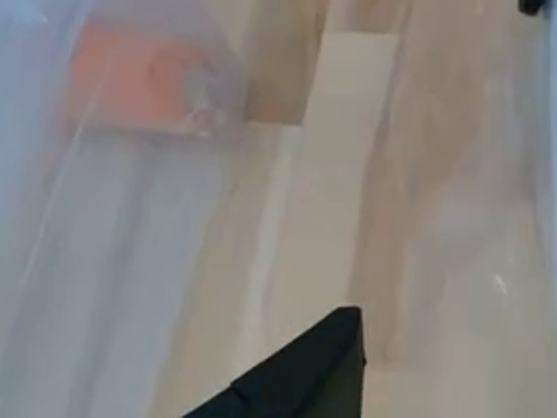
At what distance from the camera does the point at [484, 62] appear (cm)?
29.8 cm
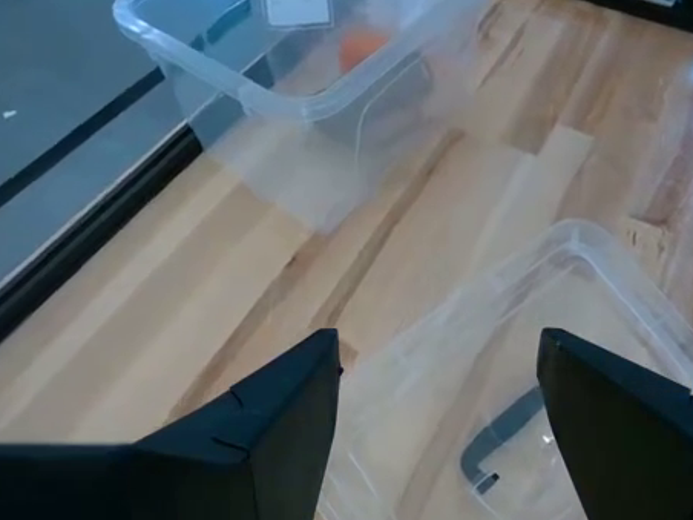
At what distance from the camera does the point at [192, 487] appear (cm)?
4.7 cm
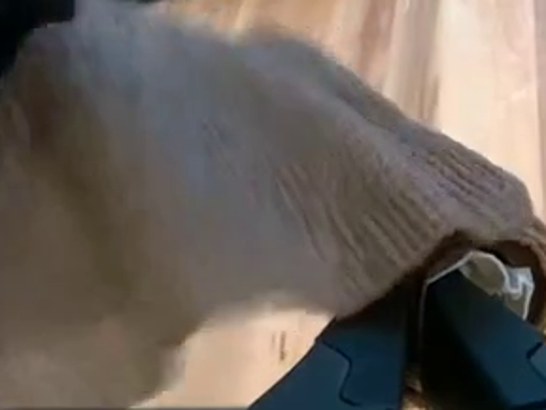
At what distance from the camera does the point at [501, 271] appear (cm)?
10.1 cm
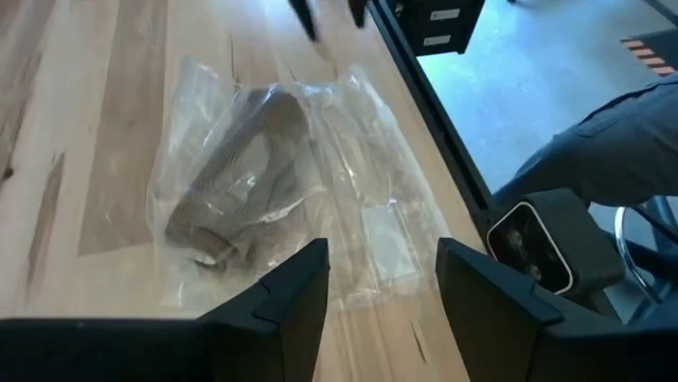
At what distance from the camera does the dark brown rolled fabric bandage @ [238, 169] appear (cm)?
19.6 cm
